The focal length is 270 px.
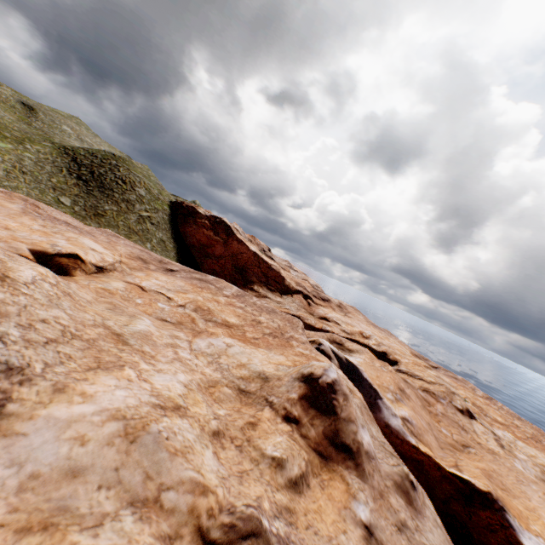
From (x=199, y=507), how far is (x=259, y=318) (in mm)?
16827

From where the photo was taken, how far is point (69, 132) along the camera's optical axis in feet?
194

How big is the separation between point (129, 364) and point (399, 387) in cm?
2228

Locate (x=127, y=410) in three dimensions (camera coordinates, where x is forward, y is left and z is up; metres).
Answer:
(8.80, 4.69, -4.44)

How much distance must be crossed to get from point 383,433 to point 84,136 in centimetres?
7997

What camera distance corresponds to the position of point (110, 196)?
35219mm

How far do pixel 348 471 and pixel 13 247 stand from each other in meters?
22.1

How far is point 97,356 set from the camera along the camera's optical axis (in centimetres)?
1111

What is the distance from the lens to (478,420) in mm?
29578

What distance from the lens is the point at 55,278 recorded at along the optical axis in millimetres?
14188

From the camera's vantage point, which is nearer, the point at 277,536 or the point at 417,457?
the point at 277,536

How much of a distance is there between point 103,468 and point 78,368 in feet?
13.7

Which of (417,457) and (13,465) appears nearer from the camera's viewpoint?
(13,465)

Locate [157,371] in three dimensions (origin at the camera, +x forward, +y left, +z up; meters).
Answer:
(12.19, 5.16, -4.44)

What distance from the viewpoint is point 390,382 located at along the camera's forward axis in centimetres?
2331

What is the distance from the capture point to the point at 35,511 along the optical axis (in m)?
5.68

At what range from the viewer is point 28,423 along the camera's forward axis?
705 cm

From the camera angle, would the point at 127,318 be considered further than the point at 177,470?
Yes

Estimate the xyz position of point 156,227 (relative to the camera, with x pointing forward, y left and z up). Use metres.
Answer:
(38.31, 16.34, 6.29)

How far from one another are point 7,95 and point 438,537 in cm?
8871

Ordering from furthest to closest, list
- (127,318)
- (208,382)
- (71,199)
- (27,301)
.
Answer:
(71,199) > (127,318) > (208,382) > (27,301)

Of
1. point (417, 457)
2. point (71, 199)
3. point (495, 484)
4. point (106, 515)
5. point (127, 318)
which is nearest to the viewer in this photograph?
point (106, 515)

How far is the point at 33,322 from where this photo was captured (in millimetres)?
10148
